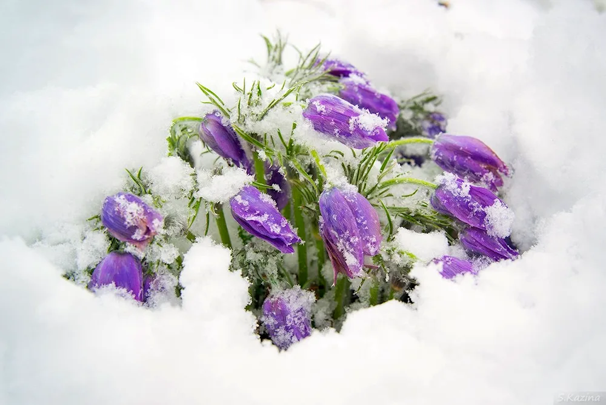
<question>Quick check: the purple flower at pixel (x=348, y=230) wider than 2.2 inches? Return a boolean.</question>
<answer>False</answer>
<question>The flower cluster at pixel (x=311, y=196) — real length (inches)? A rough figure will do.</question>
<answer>8</answer>
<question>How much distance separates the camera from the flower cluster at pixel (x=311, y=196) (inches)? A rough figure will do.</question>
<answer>14</answer>
